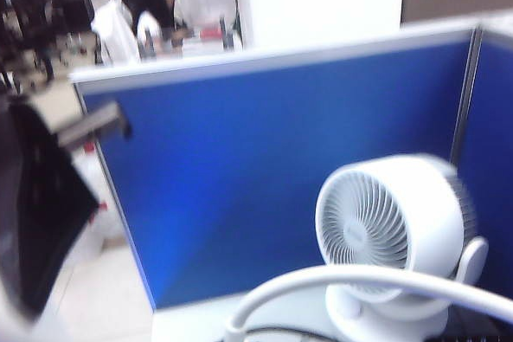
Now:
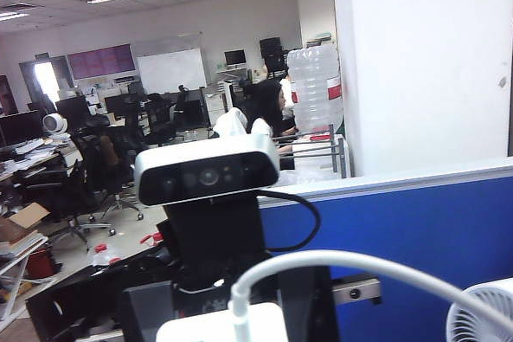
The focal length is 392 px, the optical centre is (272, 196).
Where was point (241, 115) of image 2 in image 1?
[125, 11]
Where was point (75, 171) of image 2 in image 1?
out of view
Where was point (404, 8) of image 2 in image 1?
out of view
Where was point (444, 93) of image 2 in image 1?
out of view
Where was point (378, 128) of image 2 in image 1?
[271, 22]
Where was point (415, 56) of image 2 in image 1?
out of view
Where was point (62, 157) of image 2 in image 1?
out of view
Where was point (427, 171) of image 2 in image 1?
[293, 44]
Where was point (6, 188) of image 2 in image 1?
out of view
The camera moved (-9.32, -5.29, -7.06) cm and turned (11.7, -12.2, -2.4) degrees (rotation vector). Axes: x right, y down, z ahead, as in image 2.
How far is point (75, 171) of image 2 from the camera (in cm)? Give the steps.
Same point in image 1: out of view, so can't triangulate
Depth by eye: about 335.8 cm
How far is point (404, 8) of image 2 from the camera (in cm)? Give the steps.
Same point in image 1: out of view, so can't triangulate
Depth by eye: about 143.8 cm
